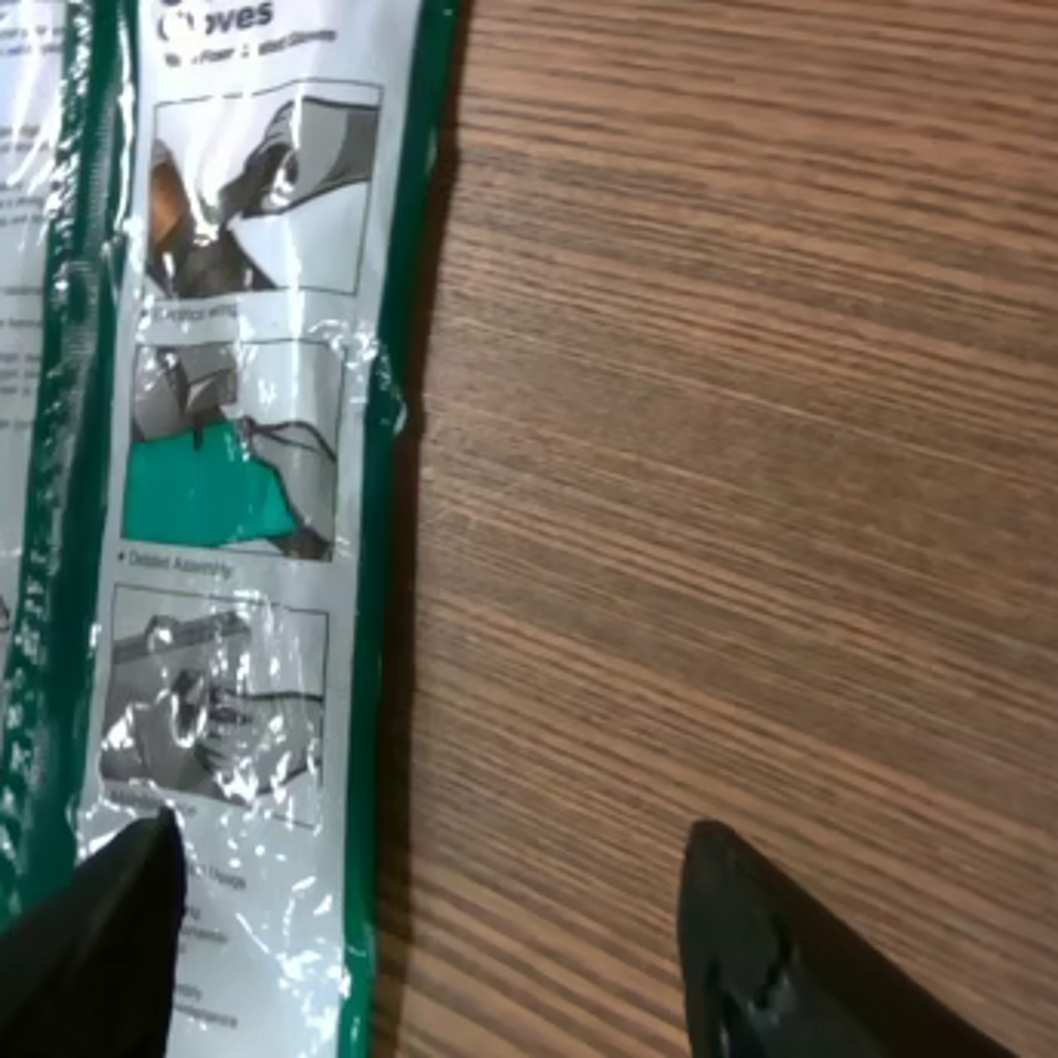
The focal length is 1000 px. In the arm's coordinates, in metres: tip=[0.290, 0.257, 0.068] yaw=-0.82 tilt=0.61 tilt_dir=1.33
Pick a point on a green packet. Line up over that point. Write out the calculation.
Green packet: at (127, 425)
Going straight down, the gripper lands at: (602, 740)
Offset right in the image ≈ -0.090 m
Offset up in the image ≈ 0.057 m
Image right, in the arm's axes = (cos(yaw), sin(yaw)) = (cos(-0.82), sin(-0.82)) = (0.682, -0.731)
Image up, in the arm's axes = (-sin(yaw), cos(yaw)) = (0.731, 0.682)
Move = offset right × image right + offset up × image up = -0.090 × (0.682, -0.731) + 0.057 × (0.731, 0.682) = (-0.020, 0.105) m
New position = tip + move = (0.290, 0.257) + (-0.020, 0.105) = (0.270, 0.362) m
Distance to move = √((-0.020)² + 0.105²) = 0.107 m
Already lined up (within 0.02 m)? 0.107 ≥ 0.02, so no
